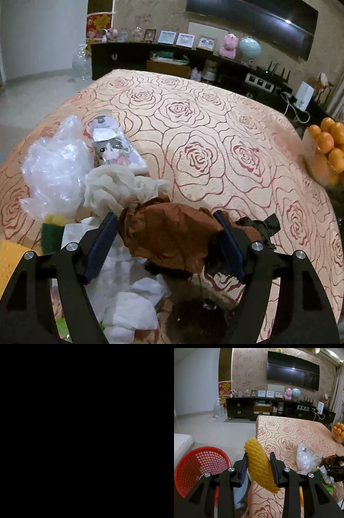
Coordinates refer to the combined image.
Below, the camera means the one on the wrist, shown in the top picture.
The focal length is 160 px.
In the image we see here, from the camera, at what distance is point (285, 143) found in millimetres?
337

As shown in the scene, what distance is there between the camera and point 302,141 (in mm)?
304

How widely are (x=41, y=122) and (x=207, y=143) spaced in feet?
1.069

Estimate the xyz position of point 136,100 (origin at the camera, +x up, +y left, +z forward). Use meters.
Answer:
(0.158, 0.077, 0.332)

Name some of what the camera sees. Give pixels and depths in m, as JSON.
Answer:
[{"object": "brown paper wad", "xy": [171, 233], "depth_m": 0.098}]

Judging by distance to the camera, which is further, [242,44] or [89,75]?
[89,75]

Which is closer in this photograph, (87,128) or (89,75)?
(87,128)

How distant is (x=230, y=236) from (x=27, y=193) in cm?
23.1

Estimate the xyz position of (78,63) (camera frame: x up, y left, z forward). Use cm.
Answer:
(119.1, 99.5, 125.9)

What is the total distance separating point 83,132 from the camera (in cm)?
23.7

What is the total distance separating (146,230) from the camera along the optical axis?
10.1 centimetres

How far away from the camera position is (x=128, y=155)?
0.592 feet

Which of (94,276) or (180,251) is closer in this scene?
(94,276)

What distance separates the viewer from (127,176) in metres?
0.141

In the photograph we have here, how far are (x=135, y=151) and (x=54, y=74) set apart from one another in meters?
2.534

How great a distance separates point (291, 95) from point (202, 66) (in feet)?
2.645

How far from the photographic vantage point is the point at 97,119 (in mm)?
185

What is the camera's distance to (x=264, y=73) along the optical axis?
0.943 meters
